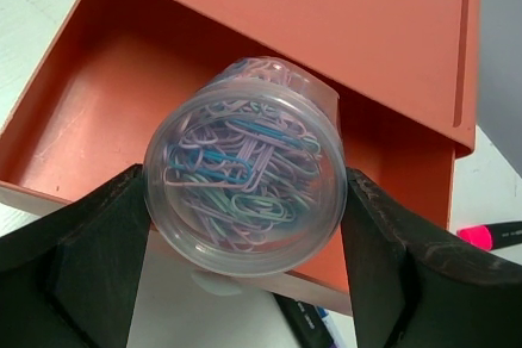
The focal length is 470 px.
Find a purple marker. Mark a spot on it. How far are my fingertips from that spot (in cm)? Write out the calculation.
Where the fingertips would meet: pixel (245, 177), depth ≈ 14.9 cm
Purple marker: pixel (312, 335), depth ≈ 37.5 cm
Forward = object depth - fingertip depth = 37.5 - 14.9 = 22.6 cm
Right of the fingertips ≈ 4.6 cm
Down from the fingertips ≈ 15.3 cm
Total distance = √(forward² + right² + down²) = √(22.6² + 4.6² + 15.3²) = 27.7 cm
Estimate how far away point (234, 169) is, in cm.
13.1
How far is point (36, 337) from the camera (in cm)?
7.4
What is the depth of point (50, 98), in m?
0.206
